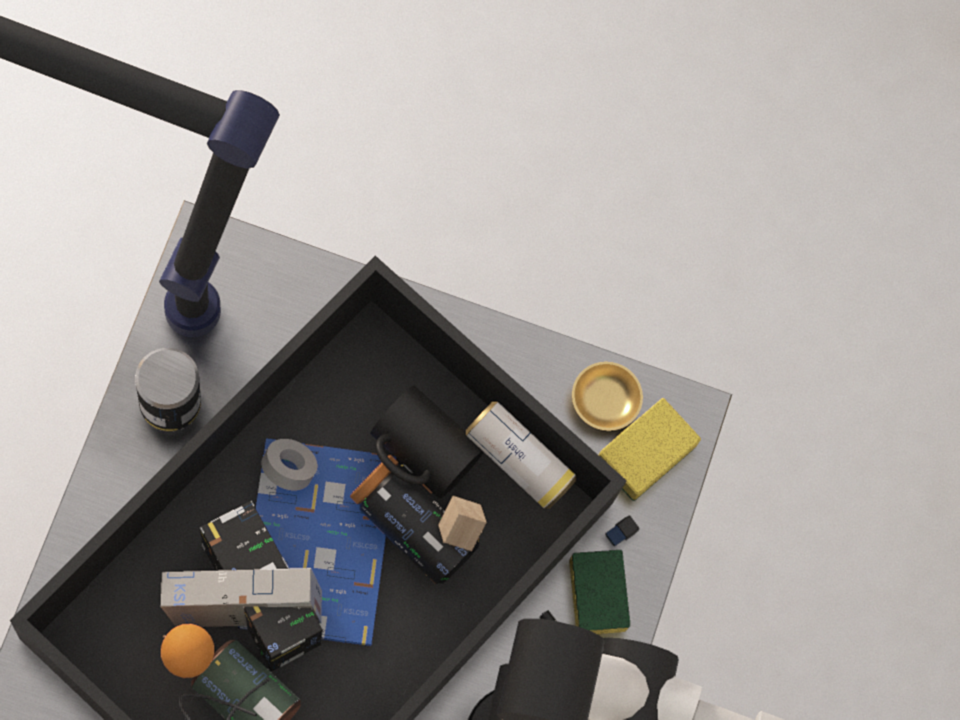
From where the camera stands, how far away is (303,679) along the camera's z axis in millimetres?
2815

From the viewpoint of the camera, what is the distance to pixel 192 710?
9.163ft

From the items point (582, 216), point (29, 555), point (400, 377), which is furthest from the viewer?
point (582, 216)

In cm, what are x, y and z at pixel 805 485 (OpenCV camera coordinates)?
(51.6, 19.9, 381.2)

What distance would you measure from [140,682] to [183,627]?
0.128 metres

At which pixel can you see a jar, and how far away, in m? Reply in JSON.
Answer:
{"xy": [410, 521], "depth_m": 2.796}

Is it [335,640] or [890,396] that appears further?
[890,396]

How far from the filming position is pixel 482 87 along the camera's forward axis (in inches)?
155.84

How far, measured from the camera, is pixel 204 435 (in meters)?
2.768

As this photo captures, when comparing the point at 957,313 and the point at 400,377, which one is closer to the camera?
the point at 400,377

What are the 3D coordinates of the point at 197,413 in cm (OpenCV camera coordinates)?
(-33.9, 6.4, 288.7)

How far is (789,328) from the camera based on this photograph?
12.747 ft

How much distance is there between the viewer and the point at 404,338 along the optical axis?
9.666 ft

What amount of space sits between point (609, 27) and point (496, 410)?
136.9 cm

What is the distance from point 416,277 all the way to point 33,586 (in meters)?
1.184

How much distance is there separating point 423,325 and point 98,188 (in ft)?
3.737

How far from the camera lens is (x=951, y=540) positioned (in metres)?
3.807

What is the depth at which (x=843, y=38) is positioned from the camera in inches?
159.17
